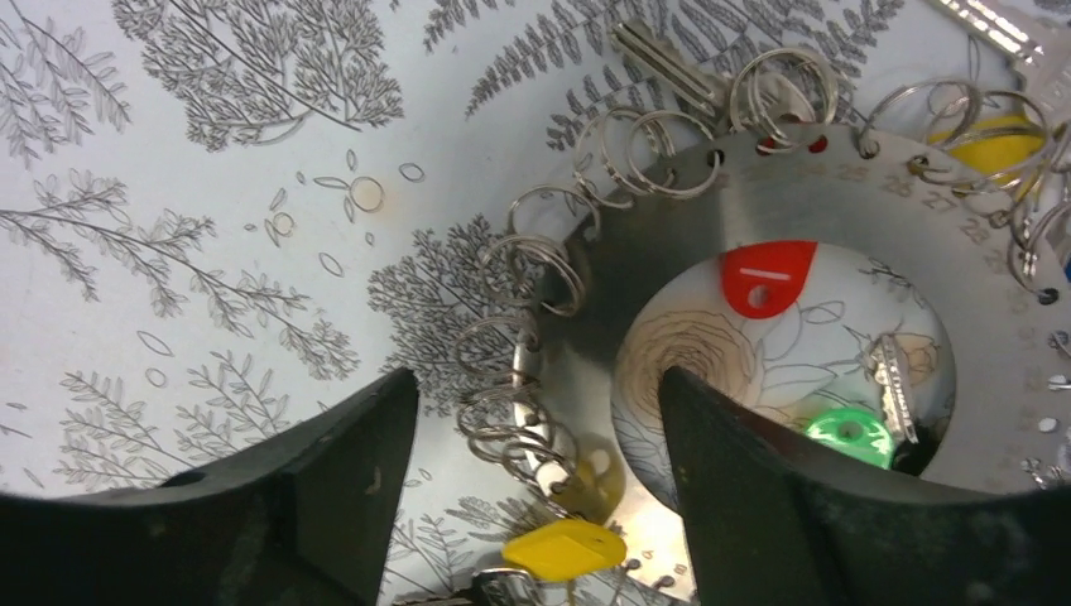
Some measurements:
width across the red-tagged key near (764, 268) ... 2.1 centimeters
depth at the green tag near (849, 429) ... 14.7 centimeters
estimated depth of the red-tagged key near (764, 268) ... 13.8 centimeters
